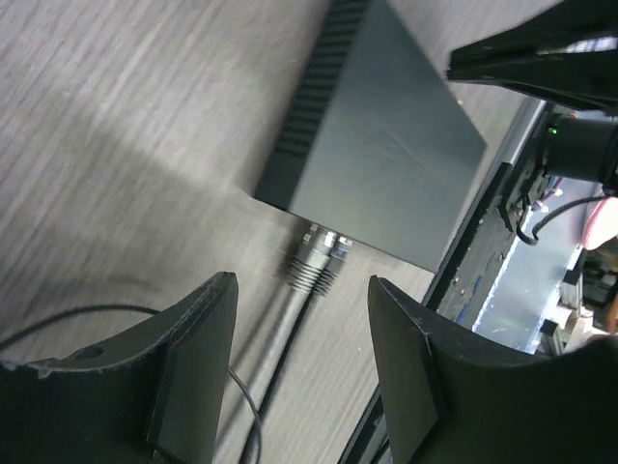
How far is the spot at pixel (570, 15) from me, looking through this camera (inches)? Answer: around 6.1 inches
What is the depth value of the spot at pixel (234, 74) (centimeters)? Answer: around 14.7 centimeters
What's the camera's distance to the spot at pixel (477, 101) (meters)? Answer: around 0.295 meters
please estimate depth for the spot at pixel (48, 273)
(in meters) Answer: around 0.122 meters
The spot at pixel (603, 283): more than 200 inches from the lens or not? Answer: nope
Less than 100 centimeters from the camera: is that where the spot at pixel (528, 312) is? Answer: yep
